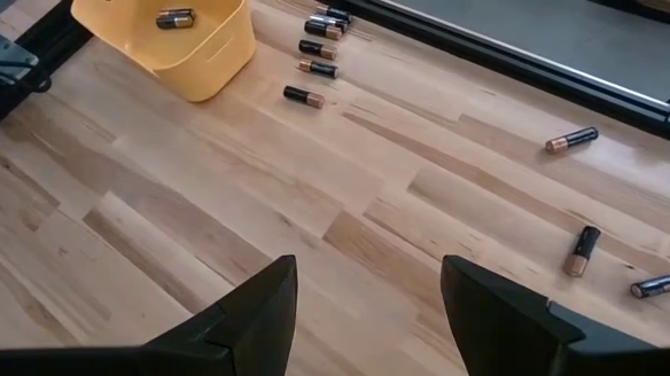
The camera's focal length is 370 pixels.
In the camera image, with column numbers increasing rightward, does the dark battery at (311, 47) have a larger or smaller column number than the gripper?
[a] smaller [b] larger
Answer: [a]
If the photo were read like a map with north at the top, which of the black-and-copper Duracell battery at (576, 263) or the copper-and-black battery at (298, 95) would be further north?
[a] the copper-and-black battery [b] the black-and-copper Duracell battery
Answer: [a]
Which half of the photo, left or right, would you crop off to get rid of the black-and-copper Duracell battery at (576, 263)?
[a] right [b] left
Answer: [a]
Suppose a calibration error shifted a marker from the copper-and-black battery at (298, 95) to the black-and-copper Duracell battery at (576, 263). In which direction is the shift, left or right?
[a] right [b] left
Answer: [a]
